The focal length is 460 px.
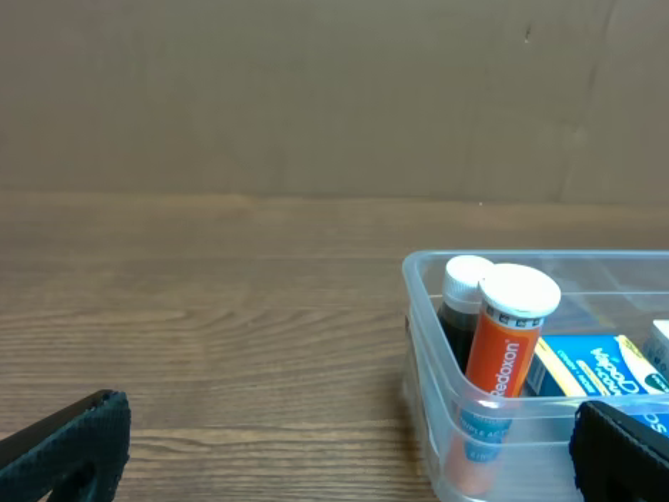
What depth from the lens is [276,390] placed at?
0.323m

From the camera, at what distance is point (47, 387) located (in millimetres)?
316

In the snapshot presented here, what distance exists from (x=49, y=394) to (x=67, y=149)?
35.8 cm

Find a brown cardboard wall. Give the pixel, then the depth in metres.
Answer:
[321, 96], 0.556 metres

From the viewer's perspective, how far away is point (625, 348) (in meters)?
0.323

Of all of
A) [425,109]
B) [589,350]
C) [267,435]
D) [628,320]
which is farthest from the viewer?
[425,109]

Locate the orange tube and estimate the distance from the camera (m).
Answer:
[505,345], 0.199 m

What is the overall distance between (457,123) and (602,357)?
0.361 meters

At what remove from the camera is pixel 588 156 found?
619 mm

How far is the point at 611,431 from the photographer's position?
0.080 metres

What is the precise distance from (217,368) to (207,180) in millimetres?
321

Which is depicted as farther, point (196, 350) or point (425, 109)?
point (425, 109)

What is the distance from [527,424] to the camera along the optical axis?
0.203 m

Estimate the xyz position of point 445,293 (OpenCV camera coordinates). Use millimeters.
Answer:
(63, 24, 258)

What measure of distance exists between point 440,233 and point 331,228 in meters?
0.128

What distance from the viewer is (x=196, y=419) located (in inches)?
11.77

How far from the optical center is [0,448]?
69 mm

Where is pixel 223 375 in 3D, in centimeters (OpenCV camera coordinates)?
(-7.9, 8.9, 33.3)

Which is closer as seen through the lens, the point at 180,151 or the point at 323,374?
the point at 323,374
